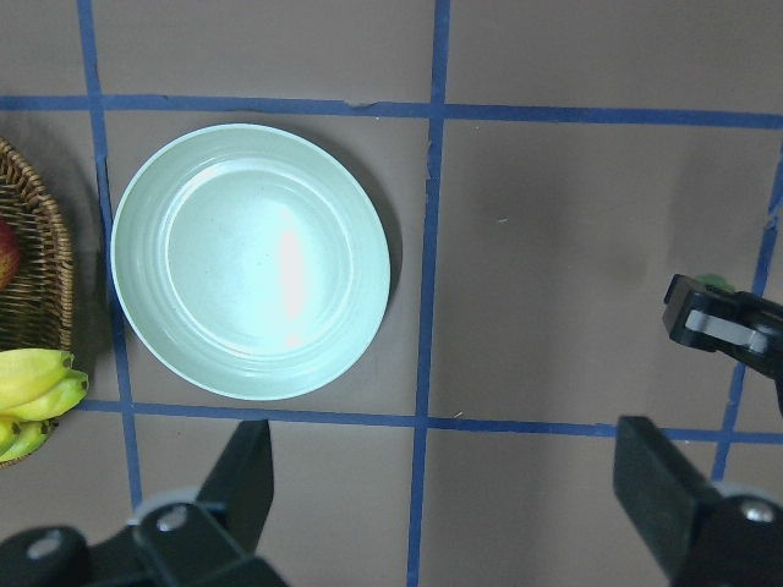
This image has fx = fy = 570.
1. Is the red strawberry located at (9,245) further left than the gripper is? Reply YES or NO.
YES.
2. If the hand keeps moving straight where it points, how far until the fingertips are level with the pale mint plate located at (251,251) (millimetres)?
The pale mint plate located at (251,251): 260 millimetres.
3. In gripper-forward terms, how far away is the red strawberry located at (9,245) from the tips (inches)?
Around 9.3 inches forward.
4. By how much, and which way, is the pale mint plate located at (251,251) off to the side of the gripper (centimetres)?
Probably 12.6 centimetres to the left.
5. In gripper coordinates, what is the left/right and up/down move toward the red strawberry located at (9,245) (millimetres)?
Move the gripper 287 millimetres to the left and 22 millimetres up.
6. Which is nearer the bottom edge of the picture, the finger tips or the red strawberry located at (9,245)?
The finger tips are nearer the bottom of the picture than the red strawberry located at (9,245).
